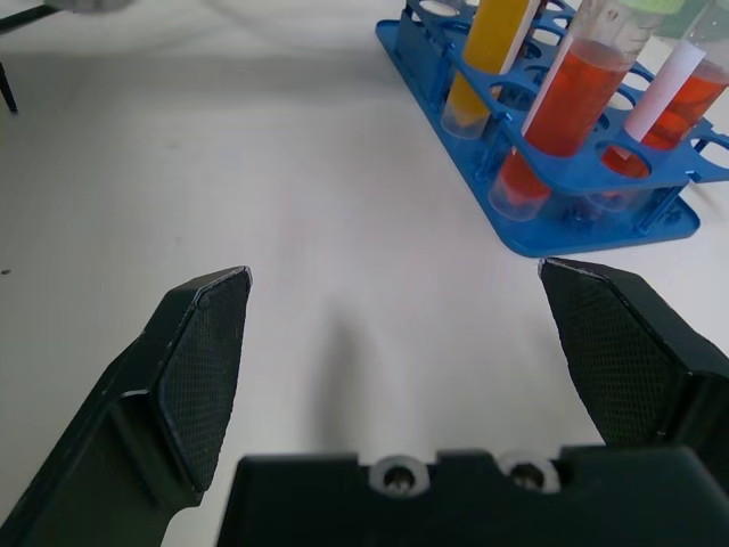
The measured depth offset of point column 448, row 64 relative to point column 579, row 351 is 16.7 cm.
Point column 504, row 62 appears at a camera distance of 23.5 cm.
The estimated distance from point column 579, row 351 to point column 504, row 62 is 19.7 cm.
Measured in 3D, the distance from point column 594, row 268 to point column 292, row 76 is 24.3 cm.
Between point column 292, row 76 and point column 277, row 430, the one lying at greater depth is point column 292, row 76.
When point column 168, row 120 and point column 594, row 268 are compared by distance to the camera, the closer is point column 594, row 268.
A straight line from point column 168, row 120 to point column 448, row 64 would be 15.6 cm long.
